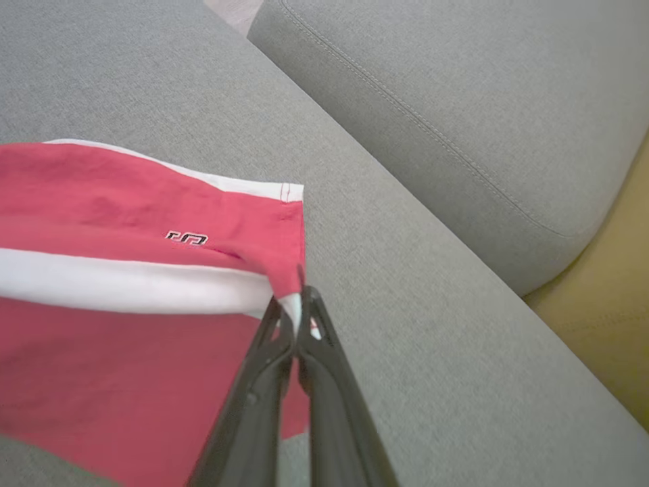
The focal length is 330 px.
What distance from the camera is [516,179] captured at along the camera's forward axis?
1.384 ft

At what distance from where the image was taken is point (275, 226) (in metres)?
0.26

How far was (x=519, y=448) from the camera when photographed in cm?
24.6

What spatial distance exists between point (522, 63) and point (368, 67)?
21.1 cm

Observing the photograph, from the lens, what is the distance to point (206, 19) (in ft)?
1.19

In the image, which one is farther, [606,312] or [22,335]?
[606,312]

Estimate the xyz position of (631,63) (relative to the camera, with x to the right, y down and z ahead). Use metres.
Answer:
(0.501, -0.294, 0.588)

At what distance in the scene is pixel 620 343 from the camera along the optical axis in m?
0.38

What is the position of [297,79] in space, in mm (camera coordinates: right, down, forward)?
(-38, -225, 473)

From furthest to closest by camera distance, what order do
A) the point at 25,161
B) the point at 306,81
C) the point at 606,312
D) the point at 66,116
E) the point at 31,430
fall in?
the point at 306,81, the point at 606,312, the point at 66,116, the point at 25,161, the point at 31,430

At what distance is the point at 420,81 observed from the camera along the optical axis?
0.44 meters

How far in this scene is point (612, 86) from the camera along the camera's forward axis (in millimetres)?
534

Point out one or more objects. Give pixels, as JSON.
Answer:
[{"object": "small logo", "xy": [187, 237]}]

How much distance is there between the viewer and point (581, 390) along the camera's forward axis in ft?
0.98

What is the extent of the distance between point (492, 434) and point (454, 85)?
38.9 centimetres

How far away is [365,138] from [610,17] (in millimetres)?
528

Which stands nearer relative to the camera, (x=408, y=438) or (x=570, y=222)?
(x=408, y=438)

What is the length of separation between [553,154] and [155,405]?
50.2cm
